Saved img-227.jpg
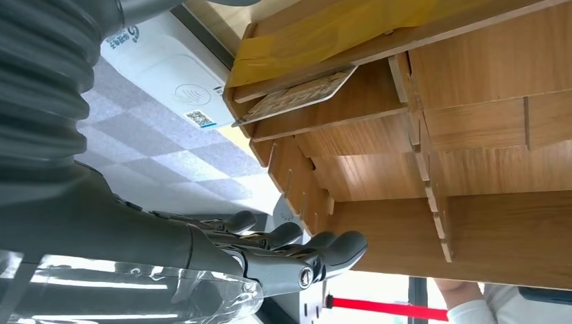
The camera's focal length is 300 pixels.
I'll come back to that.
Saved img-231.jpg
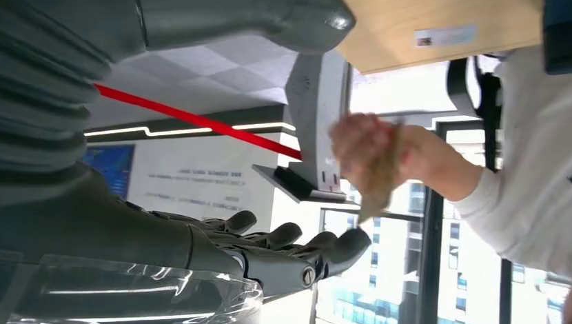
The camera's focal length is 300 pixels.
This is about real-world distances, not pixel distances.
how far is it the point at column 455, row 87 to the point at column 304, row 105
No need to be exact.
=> About 61 centimeters.
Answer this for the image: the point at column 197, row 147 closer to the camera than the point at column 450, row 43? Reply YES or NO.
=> NO.
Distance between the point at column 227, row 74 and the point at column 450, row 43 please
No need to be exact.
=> About 225 centimeters.
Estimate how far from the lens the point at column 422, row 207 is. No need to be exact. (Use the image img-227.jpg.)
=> About 22 centimeters.
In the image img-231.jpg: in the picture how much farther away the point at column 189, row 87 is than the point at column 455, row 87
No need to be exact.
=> About 208 centimeters.
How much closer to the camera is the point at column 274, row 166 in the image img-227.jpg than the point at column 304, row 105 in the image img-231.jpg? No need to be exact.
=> 107 centimeters.
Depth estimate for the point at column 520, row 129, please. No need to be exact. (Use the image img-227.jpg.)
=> About 16 centimeters.
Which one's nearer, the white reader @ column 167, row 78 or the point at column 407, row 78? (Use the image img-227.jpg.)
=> The point at column 407, row 78.
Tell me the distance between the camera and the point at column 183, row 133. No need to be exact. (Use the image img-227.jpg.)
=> About 189 centimeters.
